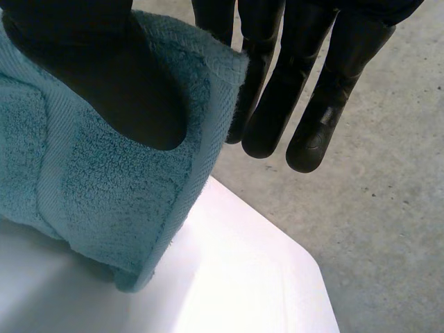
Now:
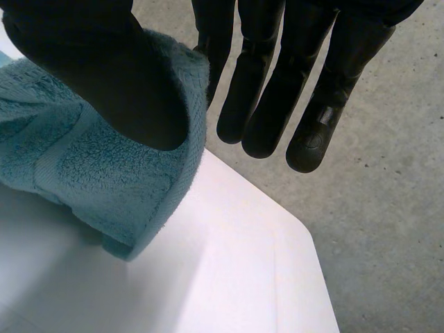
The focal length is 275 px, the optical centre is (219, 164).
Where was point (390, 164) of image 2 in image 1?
[397, 193]
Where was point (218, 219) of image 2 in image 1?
[227, 253]
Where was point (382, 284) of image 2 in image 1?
[393, 319]
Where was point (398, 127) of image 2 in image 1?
[404, 158]
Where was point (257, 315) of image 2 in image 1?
out of view
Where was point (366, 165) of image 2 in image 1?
[373, 194]
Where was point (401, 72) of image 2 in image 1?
[406, 104]
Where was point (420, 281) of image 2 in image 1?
[434, 316]
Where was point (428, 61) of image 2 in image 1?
[432, 93]
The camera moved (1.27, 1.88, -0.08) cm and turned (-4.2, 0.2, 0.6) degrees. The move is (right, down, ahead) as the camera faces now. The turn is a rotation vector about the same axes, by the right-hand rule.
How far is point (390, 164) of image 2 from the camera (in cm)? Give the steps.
In image 1: (397, 193)
Lens distortion: small
Corrected for the turn = (397, 193) rotated by (4.2, -0.2, -0.6) degrees = (395, 171)
Shift in y = 171 - 164 = 7 px, too small to triangulate
Depth ~ 63.3 cm
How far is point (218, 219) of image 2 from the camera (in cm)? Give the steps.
In image 1: (227, 253)
Lens distortion: small
Corrected for the turn = (227, 253) rotated by (4.2, -0.2, -0.6) degrees = (227, 231)
Shift in y = 231 - 219 = 12 px
Pixels from centre = 231 - 164 = 67 px
Depth = (focal length * move down - pixels from centre * move ahead) / shift = (275 * 1.88 - 67 * (-0.08)) / 12 = (517 - (-5.36)) / 12 = 522.36 / 12 = 43.5 cm
